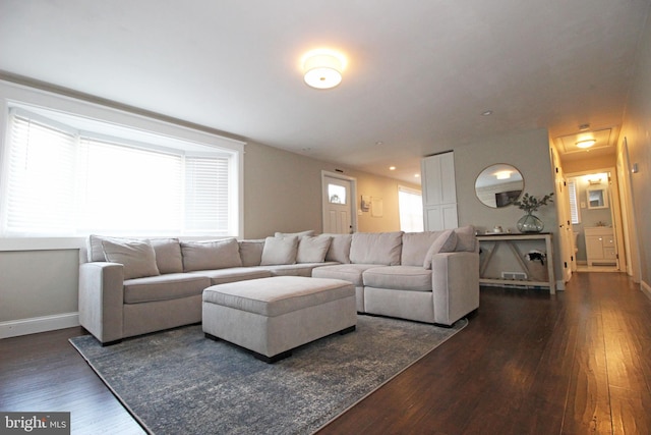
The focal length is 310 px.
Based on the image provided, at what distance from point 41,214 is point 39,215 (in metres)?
0.02

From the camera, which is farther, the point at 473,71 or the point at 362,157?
the point at 362,157

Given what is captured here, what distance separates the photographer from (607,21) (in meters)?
2.34

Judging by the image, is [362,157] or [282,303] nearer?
[282,303]

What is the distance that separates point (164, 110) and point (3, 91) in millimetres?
1346

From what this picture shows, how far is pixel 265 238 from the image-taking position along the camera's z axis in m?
4.51

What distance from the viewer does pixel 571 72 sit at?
3.04 m

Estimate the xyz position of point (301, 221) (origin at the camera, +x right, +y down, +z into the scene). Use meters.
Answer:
(-0.43, 0.07, 5.62)

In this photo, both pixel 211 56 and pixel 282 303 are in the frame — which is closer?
pixel 282 303

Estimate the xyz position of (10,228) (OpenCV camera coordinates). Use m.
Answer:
(-2.84, 0.10, 2.81)

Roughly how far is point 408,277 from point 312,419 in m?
1.72

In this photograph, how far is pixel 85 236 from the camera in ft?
10.6

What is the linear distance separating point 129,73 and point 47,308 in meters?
2.31

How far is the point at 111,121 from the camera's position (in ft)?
11.2

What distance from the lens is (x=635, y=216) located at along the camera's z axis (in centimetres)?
400

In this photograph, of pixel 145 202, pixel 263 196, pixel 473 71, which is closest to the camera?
pixel 473 71

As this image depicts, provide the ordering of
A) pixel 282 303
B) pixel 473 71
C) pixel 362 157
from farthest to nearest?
pixel 362 157, pixel 473 71, pixel 282 303

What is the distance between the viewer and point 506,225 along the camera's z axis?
4984 millimetres

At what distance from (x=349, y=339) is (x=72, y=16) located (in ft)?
9.79

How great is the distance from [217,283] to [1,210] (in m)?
1.94

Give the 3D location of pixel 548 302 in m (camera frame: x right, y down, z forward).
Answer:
(2.54, 0.96, 3.55)

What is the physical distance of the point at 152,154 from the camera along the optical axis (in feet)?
13.4

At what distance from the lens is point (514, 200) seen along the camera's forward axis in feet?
16.1
